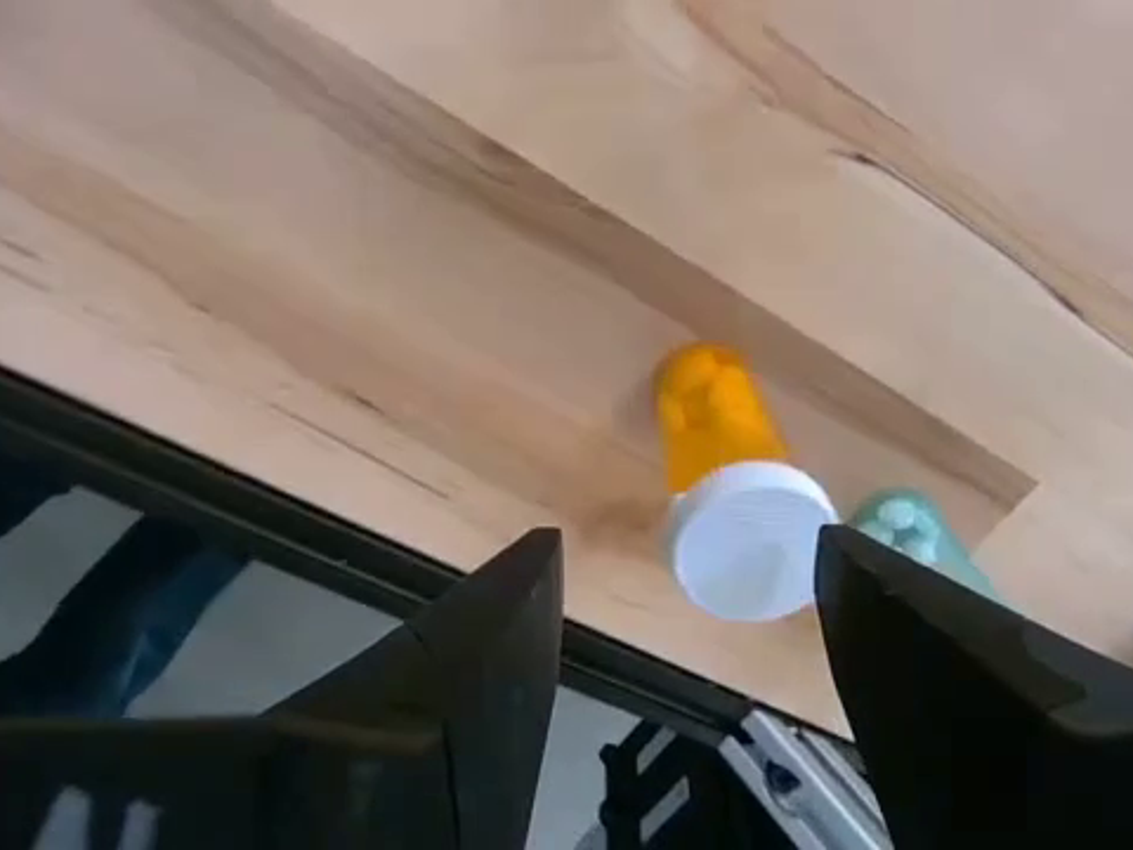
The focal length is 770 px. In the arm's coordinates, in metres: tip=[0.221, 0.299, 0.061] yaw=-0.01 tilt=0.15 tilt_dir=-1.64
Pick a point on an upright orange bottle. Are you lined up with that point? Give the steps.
Upright orange bottle: pixel (735, 501)
Where the gripper would land: (697, 523)
Offset right in the picture ≈ 0.006 m
Offset up in the picture ≈ 0.003 m
Picture right, in the arm's axes = (cos(yaw), sin(yaw)) = (cos(-0.01), sin(-0.01)) = (1.000, -0.010)
Picture up, in the arm's axes = (-sin(yaw), cos(yaw)) = (0.010, 1.000)
Move = offset right × picture right + offset up × picture up = 0.006 × (1.000, -0.010) + 0.003 × (0.010, 1.000) = (0.006, 0.003) m
Goal = tip + move = (0.221, 0.299) + (0.006, 0.003) = (0.227, 0.302) m
Length of the move = √(0.006² + 0.003²) = 0.007 m
Lined up (within 0.02 m)? 0.007 < 0.02, so yes
